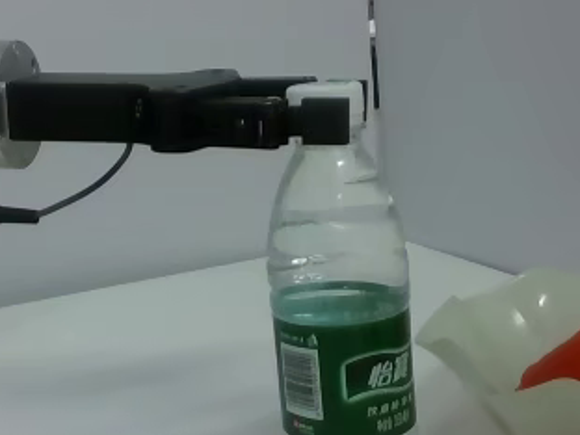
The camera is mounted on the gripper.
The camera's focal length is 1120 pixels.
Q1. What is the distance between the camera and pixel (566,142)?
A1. Maybe 75.5 centimetres.

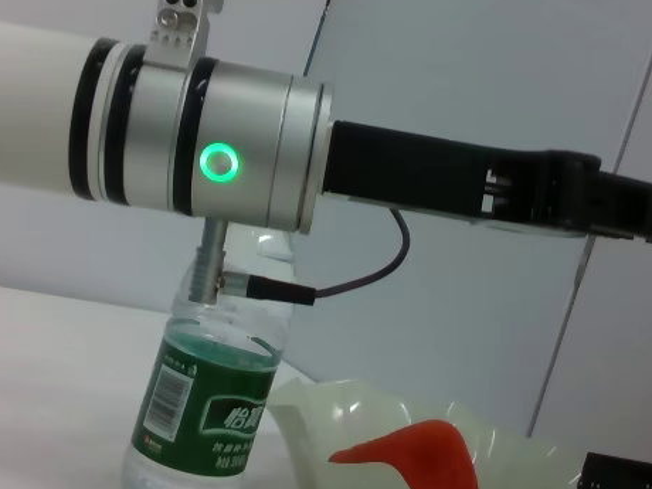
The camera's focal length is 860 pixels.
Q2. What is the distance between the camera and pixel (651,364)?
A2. Maybe 54.8 centimetres.

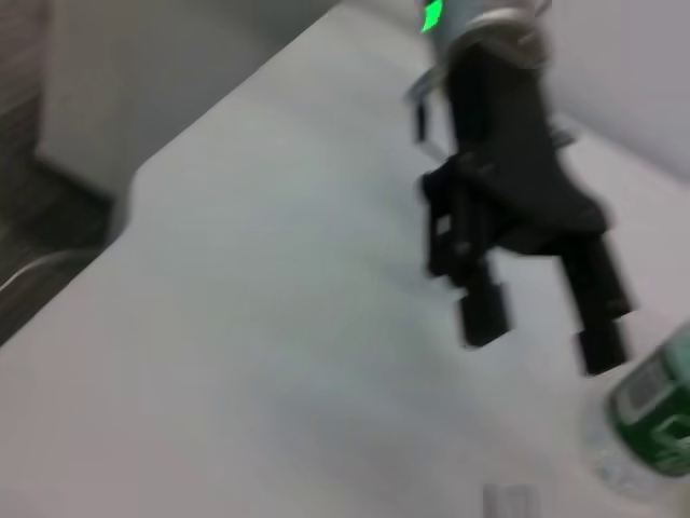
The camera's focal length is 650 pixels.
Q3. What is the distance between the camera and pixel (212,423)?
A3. Maybe 30.3 centimetres.

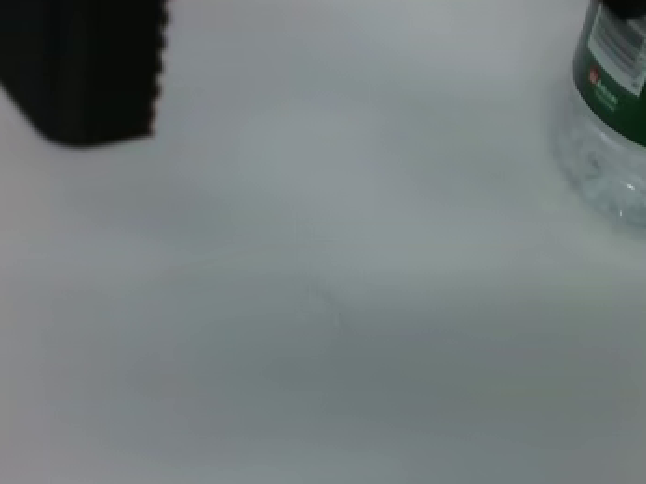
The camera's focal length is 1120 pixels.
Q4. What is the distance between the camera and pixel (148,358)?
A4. Maybe 24.7 centimetres.

